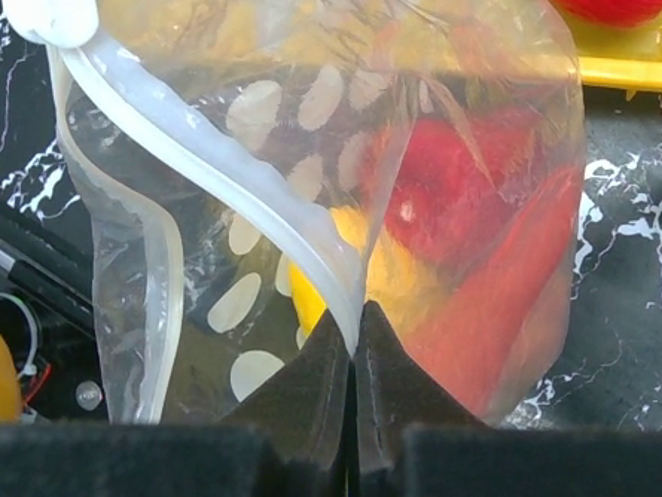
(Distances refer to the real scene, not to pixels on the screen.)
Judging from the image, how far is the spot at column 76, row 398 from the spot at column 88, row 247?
My estimate is 4.1 inches.

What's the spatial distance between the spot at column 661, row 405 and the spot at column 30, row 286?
Around 16.4 inches.

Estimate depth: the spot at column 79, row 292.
It's about 18.1 inches away.

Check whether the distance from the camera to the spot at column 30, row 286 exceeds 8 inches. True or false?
True.

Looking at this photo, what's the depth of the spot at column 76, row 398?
Roughly 17.9 inches from the viewpoint.

